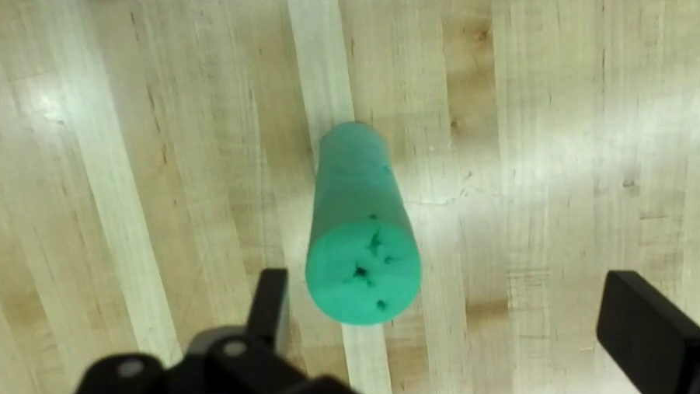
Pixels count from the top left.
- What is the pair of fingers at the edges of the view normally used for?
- Grasping and holding objects
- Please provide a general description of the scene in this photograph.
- A green cylindrical object stands on a pale wooden surface, with several small holes or tears visible in its top. Two dark gripper fingers are visible near the lower left and right of the view. Light reflects softly from parts of the wood.
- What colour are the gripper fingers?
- Black
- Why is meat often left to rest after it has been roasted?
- Resting helps the meat retain its juices when it is carved.
- How far does the green cylinder at (363, 272) lie from the point of view of this shot? Answer in a sentence.
- The camera is 0.185 m from the green cylinder at (363, 272).
